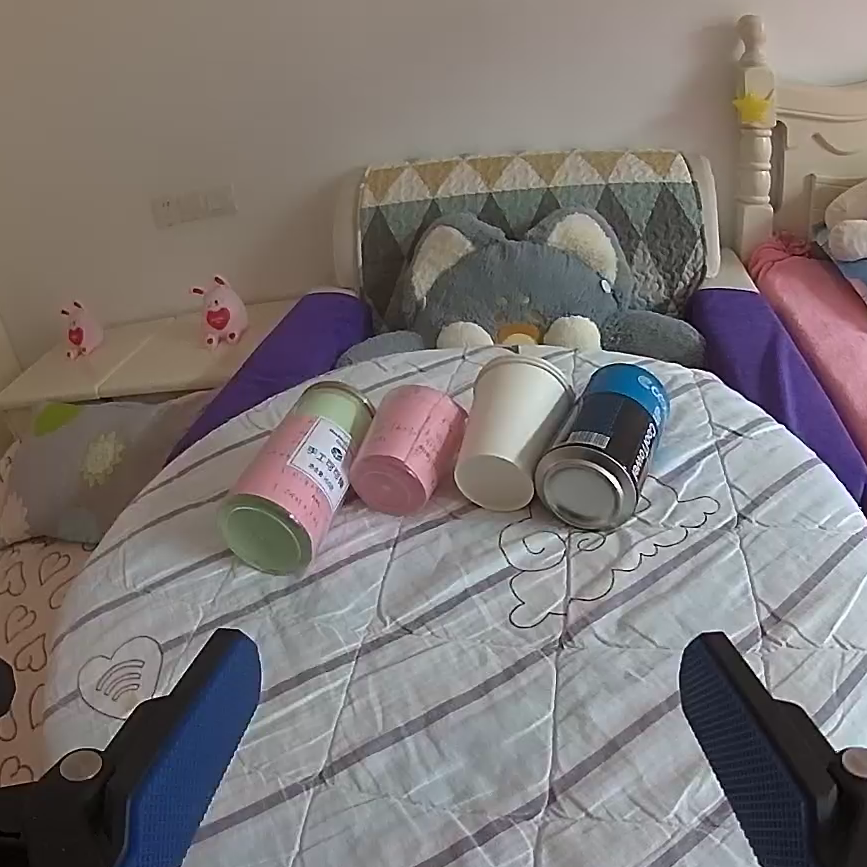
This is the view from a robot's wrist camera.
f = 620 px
1. Suppose the picture is rotated 270 degrees counterclockwise. Is the blue can near (x=591, y=475) then in the bottom or top half?
1) bottom 2) top
1
2. Starting at the small pink can near (x=403, y=462) in the picture, which direction, right or left, leads horizontally to the blue can near (x=591, y=475)?
1) left 2) right
2
